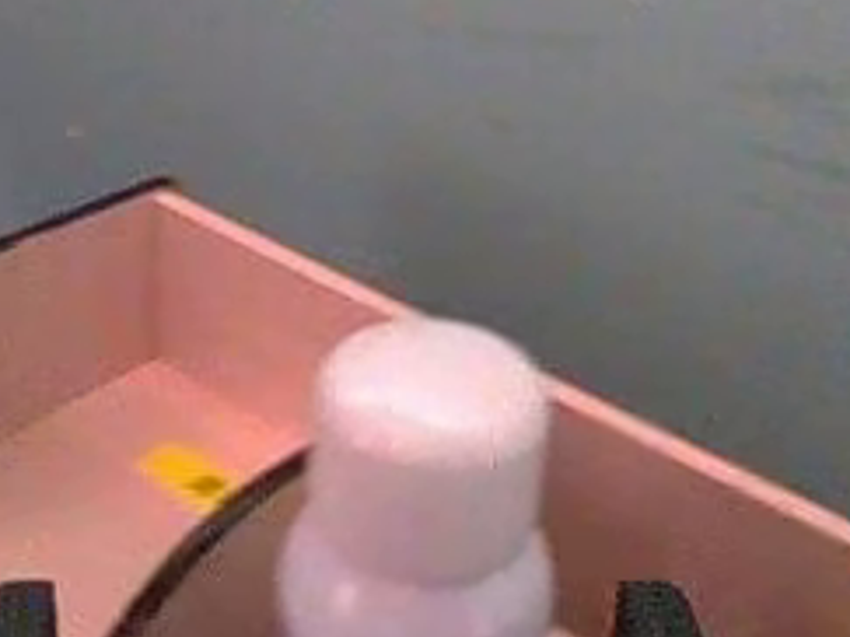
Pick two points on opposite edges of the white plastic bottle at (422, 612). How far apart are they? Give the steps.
Physical size ≈ 4.2 cm
Opposite edges: (283, 607), (552, 618)
Size in the image = √((552 − 283)² + (618 − 607)²) = 269 px
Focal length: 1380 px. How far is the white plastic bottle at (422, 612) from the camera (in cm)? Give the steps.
Depth = focal length × physical size / size in the image = 1380 × 4.2 / 269 = 21.5 cm
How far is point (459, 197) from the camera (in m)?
0.431
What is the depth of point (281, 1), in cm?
45.8
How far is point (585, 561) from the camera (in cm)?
30.6
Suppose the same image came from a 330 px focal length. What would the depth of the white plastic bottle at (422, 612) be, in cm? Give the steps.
Depth = focal length × physical size / size in the image = 330 × 4.2 / 269 = 5.2 cm
